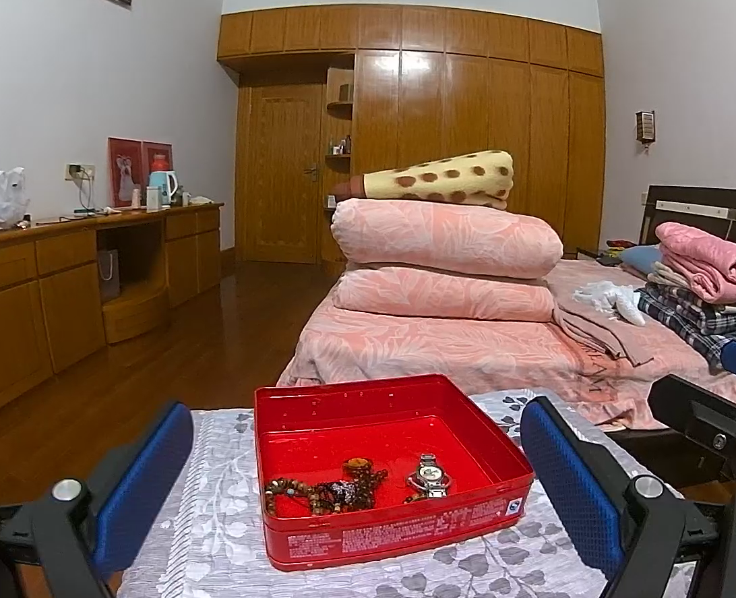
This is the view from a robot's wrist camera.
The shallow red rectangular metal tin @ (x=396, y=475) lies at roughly 43.2 cm from the camera.
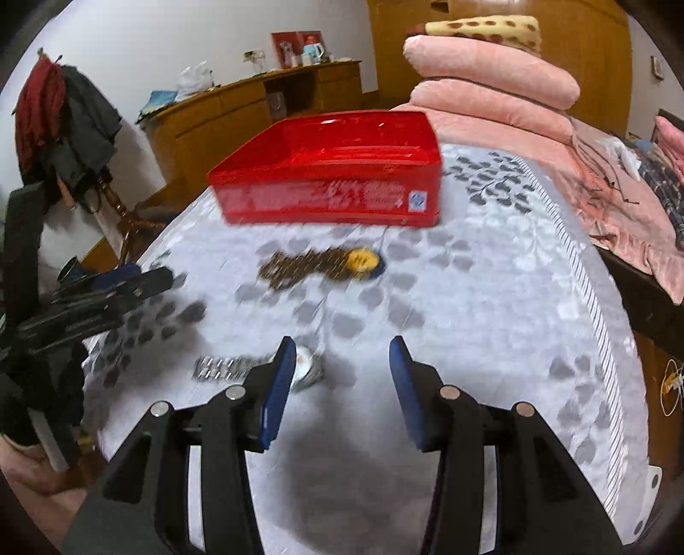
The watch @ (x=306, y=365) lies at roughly 15.4 cm from the camera.
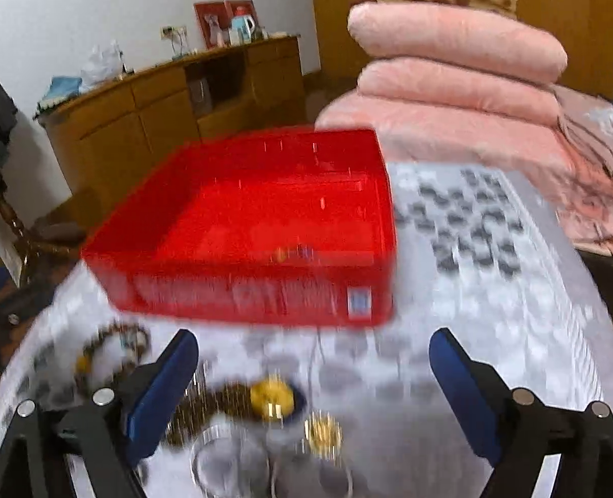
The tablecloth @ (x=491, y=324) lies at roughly 19.3 cm from the camera.
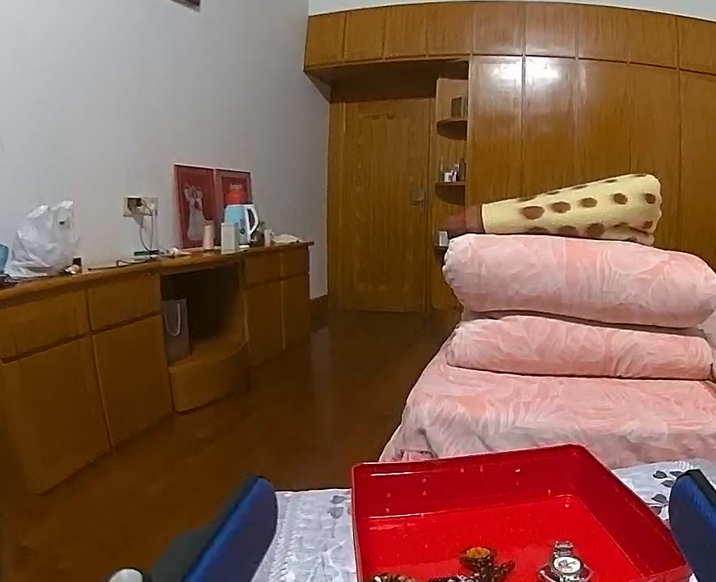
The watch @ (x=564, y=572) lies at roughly 33.8 cm from the camera.
